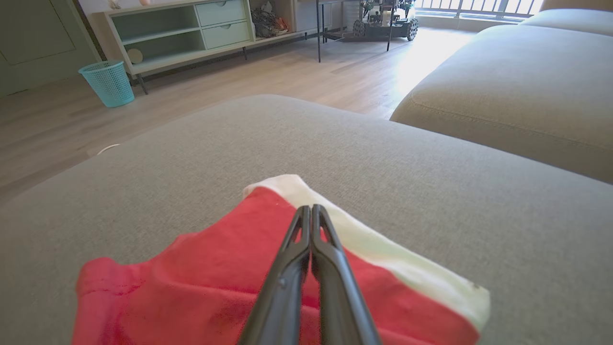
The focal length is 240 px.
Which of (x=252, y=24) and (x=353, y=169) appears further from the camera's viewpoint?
(x=252, y=24)

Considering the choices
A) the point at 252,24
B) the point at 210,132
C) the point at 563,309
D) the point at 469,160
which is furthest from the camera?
the point at 252,24

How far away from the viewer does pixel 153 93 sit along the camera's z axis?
1.739m

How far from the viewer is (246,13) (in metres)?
2.050

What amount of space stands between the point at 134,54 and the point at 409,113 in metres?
2.054

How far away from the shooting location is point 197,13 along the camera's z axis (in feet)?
5.954

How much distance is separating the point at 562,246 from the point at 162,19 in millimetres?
2398

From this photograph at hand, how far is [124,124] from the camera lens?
135.0cm

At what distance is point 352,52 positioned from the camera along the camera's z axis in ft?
7.289

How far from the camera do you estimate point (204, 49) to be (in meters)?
1.980

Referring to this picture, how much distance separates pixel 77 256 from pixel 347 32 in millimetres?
3017

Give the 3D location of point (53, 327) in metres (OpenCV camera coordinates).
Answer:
(-0.176, 0.108, 0.153)

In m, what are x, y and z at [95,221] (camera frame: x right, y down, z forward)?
(-0.203, 0.047, 0.222)

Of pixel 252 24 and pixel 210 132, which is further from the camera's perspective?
pixel 252 24

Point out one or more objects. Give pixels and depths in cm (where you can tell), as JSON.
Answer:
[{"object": "red cloth", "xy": [191, 272]}, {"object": "teal bin", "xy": [107, 82], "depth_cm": 150.1}]

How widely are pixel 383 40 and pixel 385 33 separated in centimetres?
6.3

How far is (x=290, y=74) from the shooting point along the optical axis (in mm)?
1835

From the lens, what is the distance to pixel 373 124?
33.6 cm
